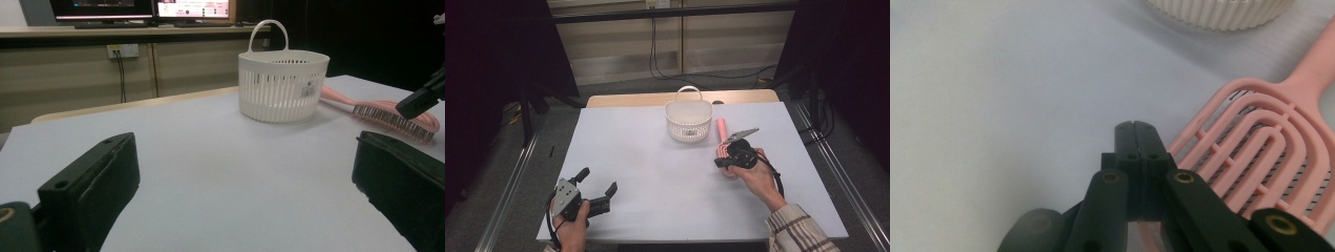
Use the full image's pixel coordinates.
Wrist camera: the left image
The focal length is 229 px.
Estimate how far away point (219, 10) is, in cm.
182.5
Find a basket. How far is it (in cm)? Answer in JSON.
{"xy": [283, 86], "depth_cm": 34.6}
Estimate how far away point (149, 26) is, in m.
1.488
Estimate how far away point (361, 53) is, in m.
1.082
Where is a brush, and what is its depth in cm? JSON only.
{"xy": [394, 118], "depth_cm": 35.4}
